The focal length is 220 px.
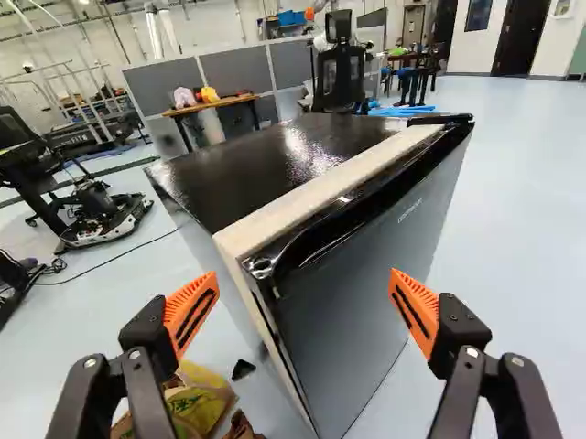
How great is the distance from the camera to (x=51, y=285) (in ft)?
4.556

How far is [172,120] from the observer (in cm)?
275.3

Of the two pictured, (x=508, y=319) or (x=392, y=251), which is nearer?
(x=392, y=251)

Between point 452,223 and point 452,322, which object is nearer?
point 452,322

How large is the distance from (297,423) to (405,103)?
4.385m

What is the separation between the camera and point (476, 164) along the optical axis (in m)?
1.927

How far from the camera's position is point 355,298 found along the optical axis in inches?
11.35

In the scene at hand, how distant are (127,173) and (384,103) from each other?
173.14 inches

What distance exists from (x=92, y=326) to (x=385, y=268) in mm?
1492

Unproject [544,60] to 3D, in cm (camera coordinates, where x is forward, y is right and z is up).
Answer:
(440.9, 519.9, 359.9)

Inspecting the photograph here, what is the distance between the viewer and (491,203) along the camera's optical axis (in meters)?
1.455

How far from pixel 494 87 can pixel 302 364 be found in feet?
22.188

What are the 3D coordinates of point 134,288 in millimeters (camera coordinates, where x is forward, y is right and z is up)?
(1278, -993, -358)

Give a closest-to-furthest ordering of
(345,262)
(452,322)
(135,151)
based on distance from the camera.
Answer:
(452,322) < (345,262) < (135,151)

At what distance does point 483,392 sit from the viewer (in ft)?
0.341

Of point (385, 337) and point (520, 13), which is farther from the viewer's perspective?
point (520, 13)

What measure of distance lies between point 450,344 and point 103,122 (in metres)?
5.814

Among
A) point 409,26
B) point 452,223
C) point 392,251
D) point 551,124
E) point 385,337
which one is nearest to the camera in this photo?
point 392,251

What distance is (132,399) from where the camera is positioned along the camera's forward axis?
85mm

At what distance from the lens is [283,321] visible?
19.8 centimetres

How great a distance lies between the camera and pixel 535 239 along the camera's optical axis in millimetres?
1161

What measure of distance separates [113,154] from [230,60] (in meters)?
3.332

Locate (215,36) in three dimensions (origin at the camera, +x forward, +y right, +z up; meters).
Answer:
(6.031, -2.432, 5.392)
